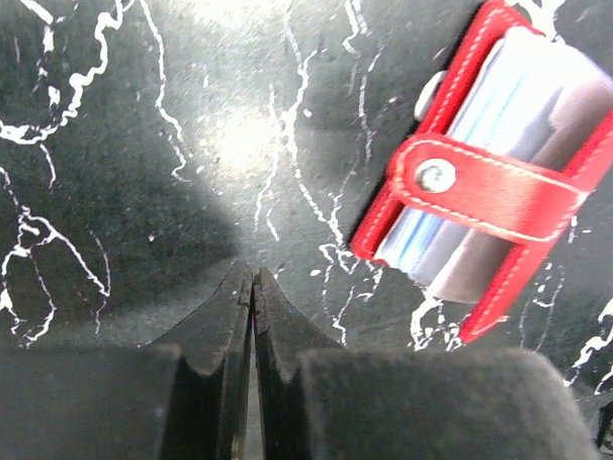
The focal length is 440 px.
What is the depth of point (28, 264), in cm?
14.2
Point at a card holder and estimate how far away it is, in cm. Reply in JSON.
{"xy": [514, 199], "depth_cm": 11.5}
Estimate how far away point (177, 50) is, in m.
0.129
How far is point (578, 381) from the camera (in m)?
0.281
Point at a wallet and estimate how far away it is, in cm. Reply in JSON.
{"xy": [485, 191], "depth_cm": 11.9}
